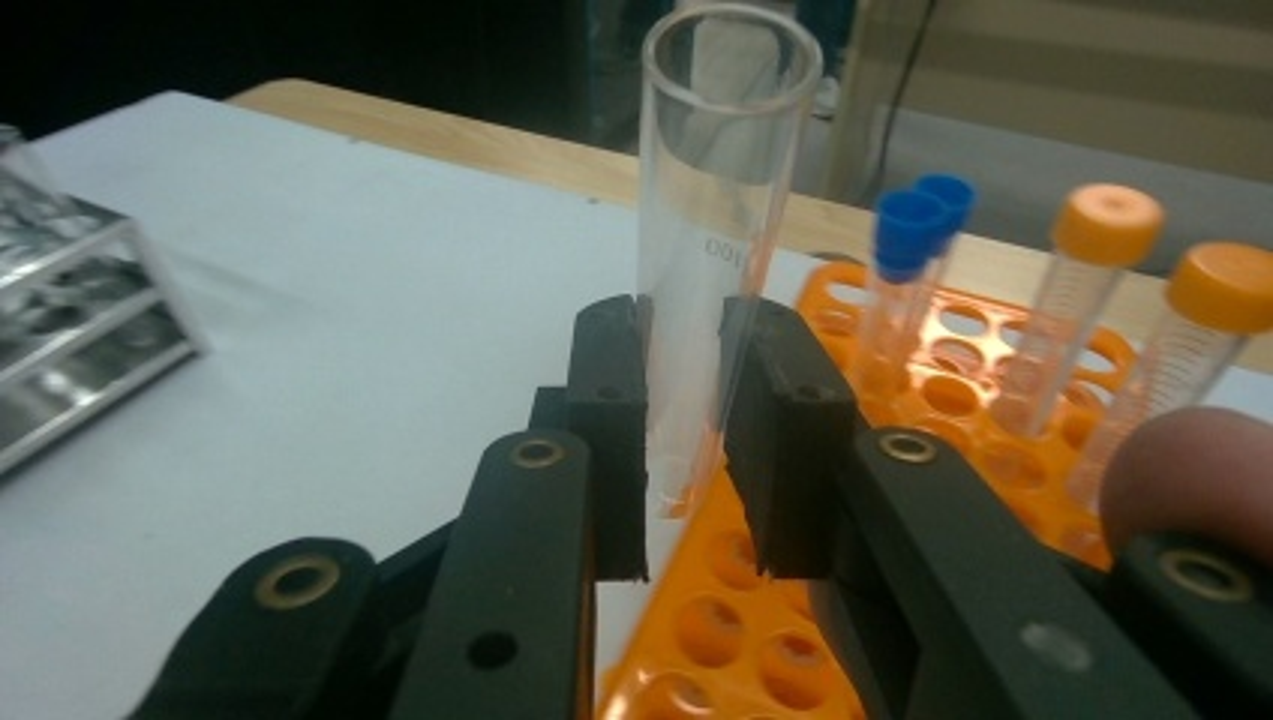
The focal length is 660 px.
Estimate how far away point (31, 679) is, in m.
0.202
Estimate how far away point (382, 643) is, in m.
0.060
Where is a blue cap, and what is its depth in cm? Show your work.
Pixel: (914, 214)
Endpoints: (911, 193), (911, 280)
Span in pixels = 280 - 193 = 87 px
Real span: about 2.2 cm
Distance = focal length * real span / span in pixels = 660 * 2.2 / 87 = 16.7 cm
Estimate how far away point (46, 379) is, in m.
0.261
